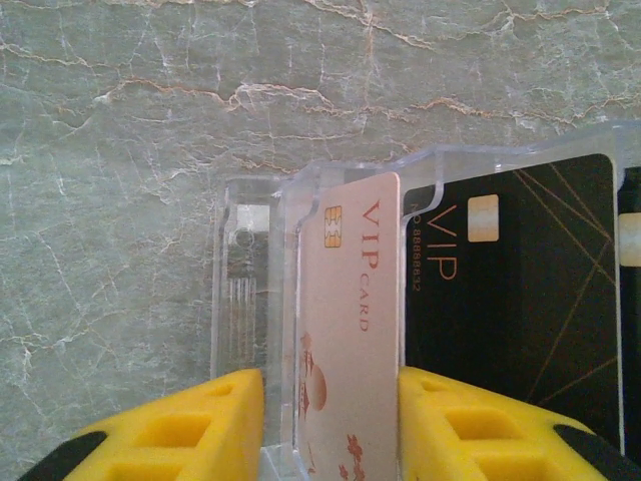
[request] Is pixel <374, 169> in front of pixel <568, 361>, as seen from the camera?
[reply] No
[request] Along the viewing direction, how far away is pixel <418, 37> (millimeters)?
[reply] 170
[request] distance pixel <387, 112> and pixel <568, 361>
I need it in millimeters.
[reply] 122
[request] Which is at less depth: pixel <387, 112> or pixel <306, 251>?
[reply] pixel <306, 251>
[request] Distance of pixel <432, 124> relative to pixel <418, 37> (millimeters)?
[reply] 39
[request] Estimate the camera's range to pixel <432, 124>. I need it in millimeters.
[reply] 169
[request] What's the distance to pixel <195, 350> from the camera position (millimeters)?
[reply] 147
